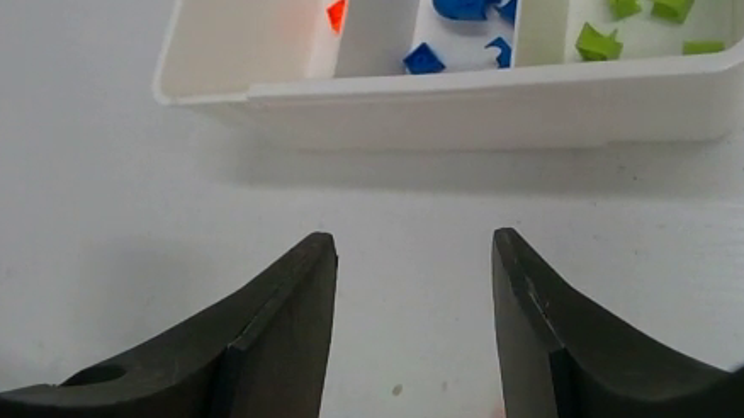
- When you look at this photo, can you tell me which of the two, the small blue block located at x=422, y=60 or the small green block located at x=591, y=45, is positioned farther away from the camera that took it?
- The small blue block.
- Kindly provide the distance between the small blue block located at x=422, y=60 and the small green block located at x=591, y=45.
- Roughly 0.091 m.
